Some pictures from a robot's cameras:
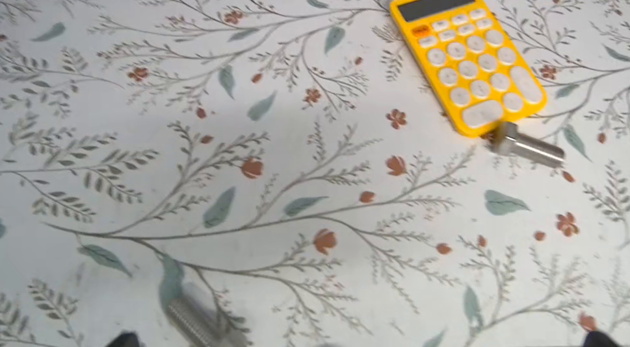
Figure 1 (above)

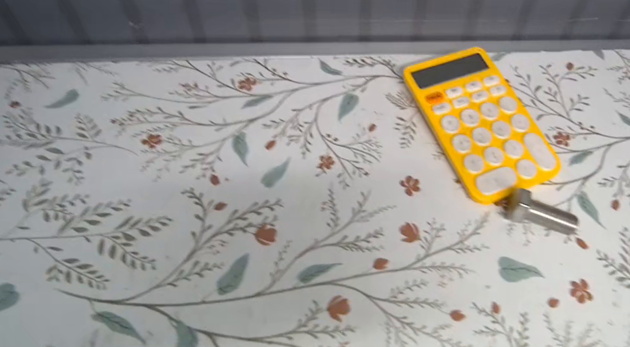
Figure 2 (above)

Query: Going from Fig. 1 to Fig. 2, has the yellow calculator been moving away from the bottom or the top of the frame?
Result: The top.
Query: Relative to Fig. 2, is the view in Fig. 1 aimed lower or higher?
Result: Lower.
